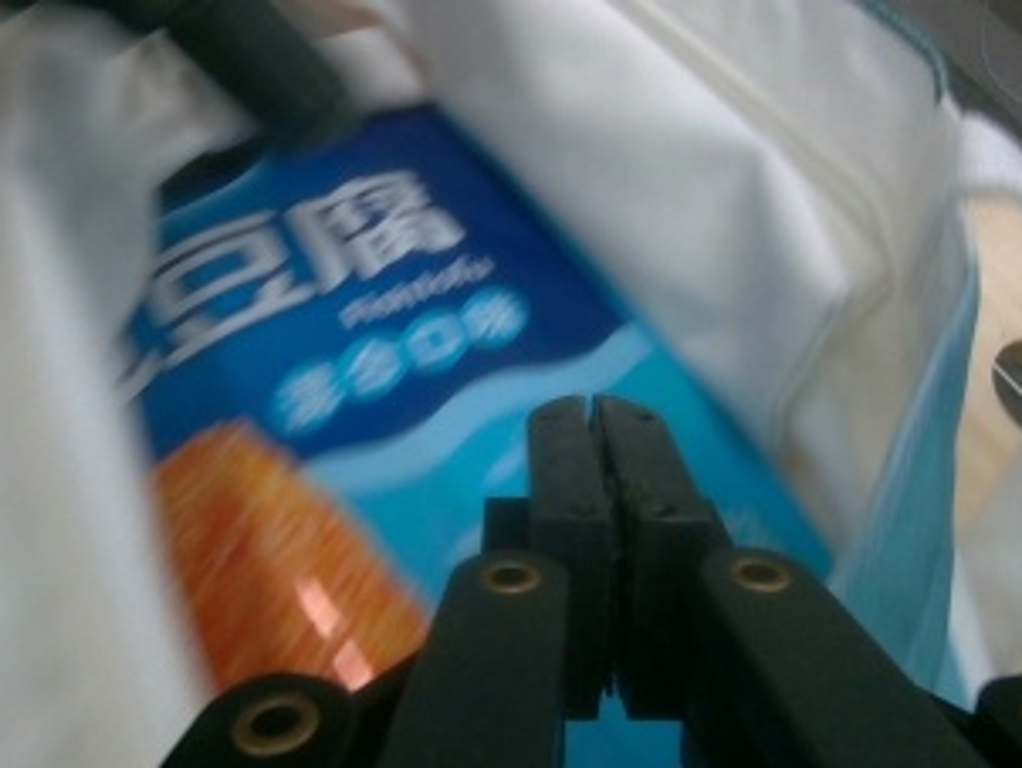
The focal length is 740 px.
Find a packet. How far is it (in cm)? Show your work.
Pixel: (373, 312)
Edges: (153, 454), (649, 332)
Apparent size = sqrt((649 - 153)^2 + (454 - 332)^2) = 511 px
Real size ≈ 11.7 cm
Depth = focal length * real size / apparent size = 740 * 11.7 / 511 = 16.9 cm
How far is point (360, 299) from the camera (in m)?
0.177
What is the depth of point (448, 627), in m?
0.063
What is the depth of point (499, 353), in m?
0.169
